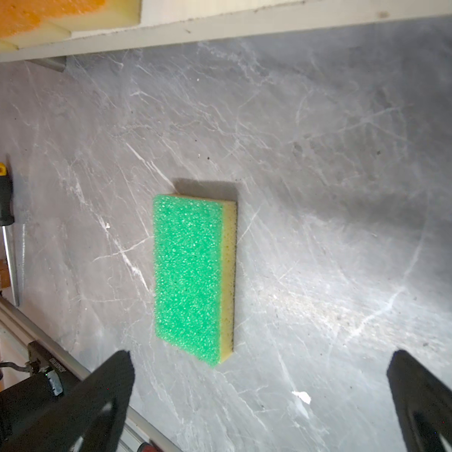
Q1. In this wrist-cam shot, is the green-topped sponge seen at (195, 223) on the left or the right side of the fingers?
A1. left

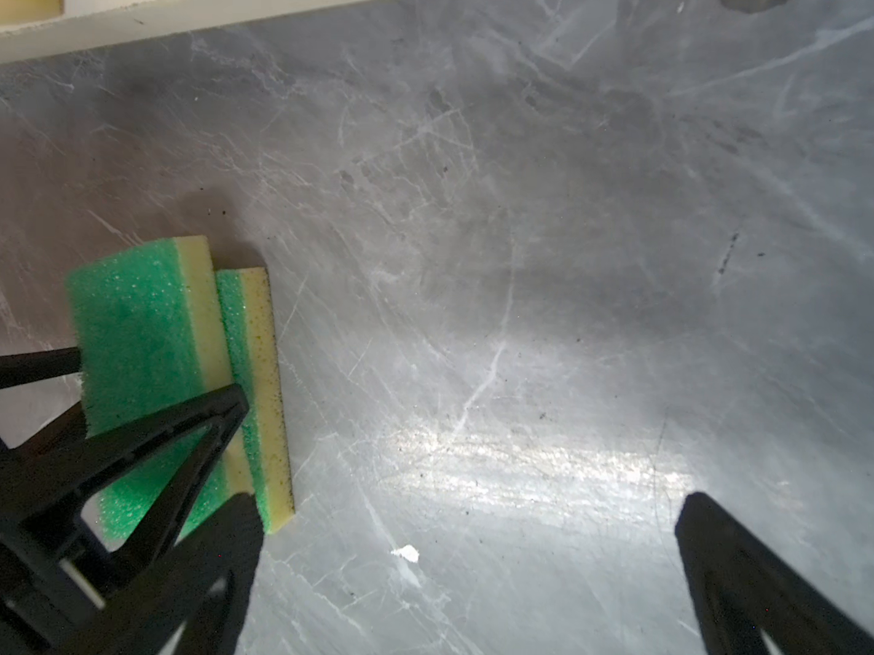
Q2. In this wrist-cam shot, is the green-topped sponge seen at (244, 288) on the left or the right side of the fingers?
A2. left

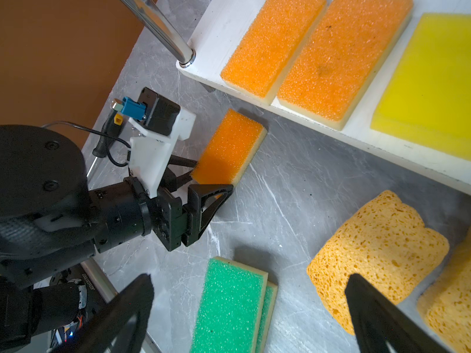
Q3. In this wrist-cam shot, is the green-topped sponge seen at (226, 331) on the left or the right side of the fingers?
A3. left

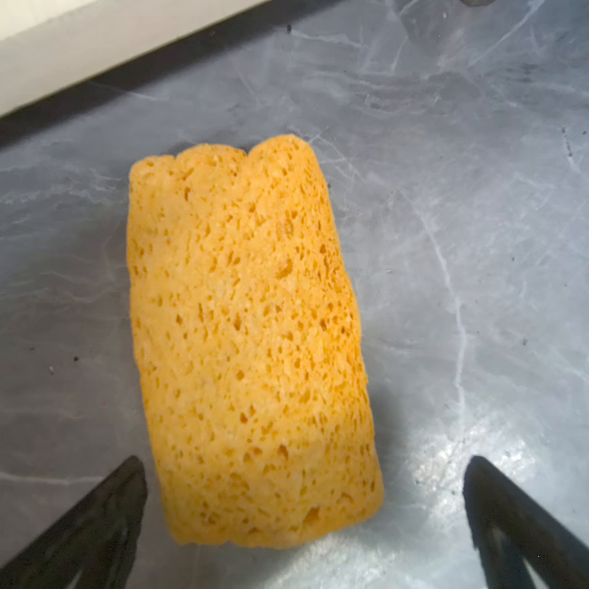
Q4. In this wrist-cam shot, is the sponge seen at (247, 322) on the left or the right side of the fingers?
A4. left

